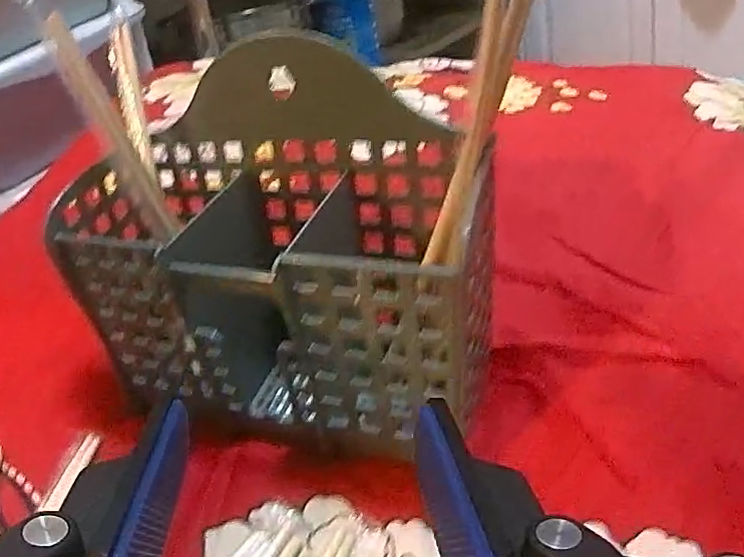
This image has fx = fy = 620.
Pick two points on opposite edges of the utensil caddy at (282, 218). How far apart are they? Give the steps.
Physical size ≈ 17.1 cm
Edges: (236, 427), (322, 40)
Size in the image = √((322 − 236)² + (427 − 40)²) = 396 px
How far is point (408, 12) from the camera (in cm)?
157.5
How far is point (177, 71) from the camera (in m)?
0.725
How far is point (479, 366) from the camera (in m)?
0.242
